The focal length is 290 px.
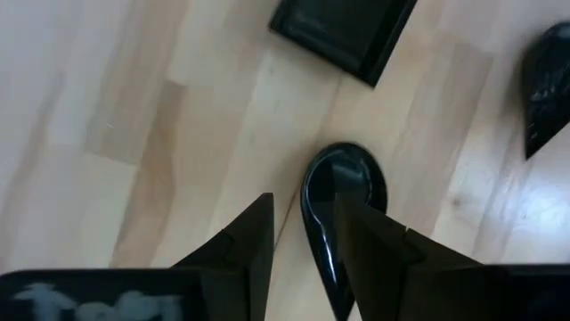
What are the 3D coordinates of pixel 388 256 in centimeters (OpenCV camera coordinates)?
(2.4, 2.2, 6.7)

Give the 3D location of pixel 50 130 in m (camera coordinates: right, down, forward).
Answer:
(-0.114, -0.014, 0.140)

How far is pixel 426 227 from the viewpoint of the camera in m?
0.183

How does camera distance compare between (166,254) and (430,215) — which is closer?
(166,254)

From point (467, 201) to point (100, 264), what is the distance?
22.0cm

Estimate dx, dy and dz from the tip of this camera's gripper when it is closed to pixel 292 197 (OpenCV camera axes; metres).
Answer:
(-0.005, 0.003, 0.056)

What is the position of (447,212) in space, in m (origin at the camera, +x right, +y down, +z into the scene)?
(0.105, 0.034, 0.185)

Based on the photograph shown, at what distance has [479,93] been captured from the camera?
0.587ft

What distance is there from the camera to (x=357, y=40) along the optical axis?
0.503 ft

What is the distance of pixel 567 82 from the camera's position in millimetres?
174

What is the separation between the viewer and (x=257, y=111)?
0.512 feet

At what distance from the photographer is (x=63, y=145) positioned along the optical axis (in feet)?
0.465

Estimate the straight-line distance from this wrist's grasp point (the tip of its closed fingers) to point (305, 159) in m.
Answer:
0.058

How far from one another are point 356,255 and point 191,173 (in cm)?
10.1

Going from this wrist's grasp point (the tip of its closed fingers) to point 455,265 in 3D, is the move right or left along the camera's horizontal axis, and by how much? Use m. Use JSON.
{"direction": "right", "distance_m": 0.024}

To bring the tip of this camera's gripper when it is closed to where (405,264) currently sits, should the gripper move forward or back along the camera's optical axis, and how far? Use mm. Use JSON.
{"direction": "back", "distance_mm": 49}

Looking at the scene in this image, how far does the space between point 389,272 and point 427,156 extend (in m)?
0.131

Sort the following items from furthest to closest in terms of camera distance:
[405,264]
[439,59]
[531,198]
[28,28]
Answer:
1. [531,198]
2. [439,59]
3. [28,28]
4. [405,264]

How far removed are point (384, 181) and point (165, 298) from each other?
0.150 meters

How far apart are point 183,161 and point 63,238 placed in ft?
0.237

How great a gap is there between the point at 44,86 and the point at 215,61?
0.268ft

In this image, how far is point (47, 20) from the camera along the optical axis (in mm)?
134

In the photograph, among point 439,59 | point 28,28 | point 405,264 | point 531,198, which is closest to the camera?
point 405,264

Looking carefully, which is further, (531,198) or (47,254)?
(531,198)

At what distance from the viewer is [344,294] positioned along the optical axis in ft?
0.532

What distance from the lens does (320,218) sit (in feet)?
0.539
